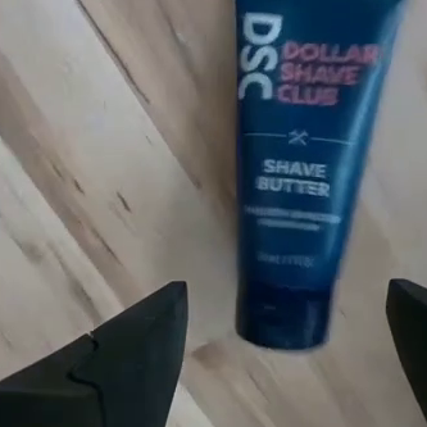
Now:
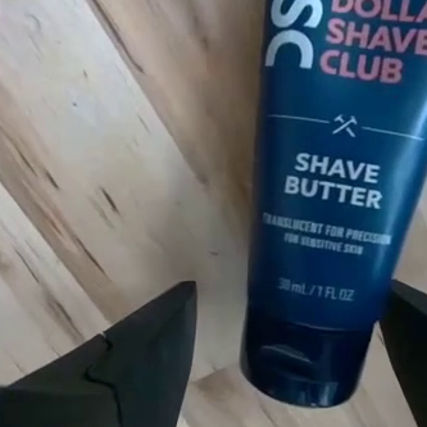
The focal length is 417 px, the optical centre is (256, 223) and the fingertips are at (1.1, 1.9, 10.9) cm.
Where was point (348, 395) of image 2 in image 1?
[320, 339]
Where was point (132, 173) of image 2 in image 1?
[142, 180]
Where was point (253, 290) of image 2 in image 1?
[241, 264]
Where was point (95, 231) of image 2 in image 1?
[112, 227]
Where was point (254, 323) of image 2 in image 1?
[246, 289]
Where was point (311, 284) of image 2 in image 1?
[283, 255]
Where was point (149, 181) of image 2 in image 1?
[155, 186]
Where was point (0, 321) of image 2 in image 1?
[33, 303]
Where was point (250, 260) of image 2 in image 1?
[238, 242]
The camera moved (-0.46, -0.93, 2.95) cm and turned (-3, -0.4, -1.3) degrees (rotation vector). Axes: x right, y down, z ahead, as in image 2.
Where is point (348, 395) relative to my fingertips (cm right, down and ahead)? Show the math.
Same point in image 1: (320, 339)
Lens distortion: small
With the camera's turn undone = (320, 339) rotated by (3, 0.4, 1.3) degrees = (320, 317)
Shift in y = 317 - 395 = -78 px
Pixels from centre = 317 - 223 = 94 px
Depth = (focal length * move down - pixels from centre * move ahead) / shift = (417 * (-0.93) - 94 * 2.95) / (-78) = (-387.81 - 277.3) / (-78) = -665.11 / (-78) = 8.5 cm
Right of the camera = (x - centre x) * depth / focal length = (348 - 256) * 8.5 / 417 = 1.9 cm
Down from the camera = (y - centre y) * depth / focal length = (395 - 223) * 8.5 / 417 = 3.5 cm
Offset = (right, down, depth) - fingertips = (1.9, 3.5, 8.5) - (1.1, 1.9, 10.9) = (0.8, 1.6, -2.4) cm
Between the fingers? maybe
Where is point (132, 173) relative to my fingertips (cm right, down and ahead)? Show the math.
Same point in image 1: (142, 180)
Lens distortion: small
With the camera's turn undone = (142, 180) rotated by (3, 0.4, 1.3) degrees = (146, 155)
Shift in y = 155 - 173 = -18 px
Pixels from centre = 155 - 223 = -68 px
Depth = (focal length * move down - pixels from centre * move ahead) / shift = (417 * (-0.93) - (-68) * 2.95) / (-18) = (-387.81 - (-200.6)) / (-18) = -187.21 / (-18) = 10.4 cm
Right of the camera = (x - centre x) * depth / focal length = (132 - 256) * 10.4 / 417 = -3.1 cm
Down from the camera = (y - centre y) * depth / focal length = (173 - 223) * 10.4 / 417 = -1.2 cm
Offset = (right, down, depth) - fingertips = (-3.1, -1.2, 10.4) - (1.1, 1.9, 10.9) = (-4.2, -3.1, -0.5) cm
Between the fingers? no
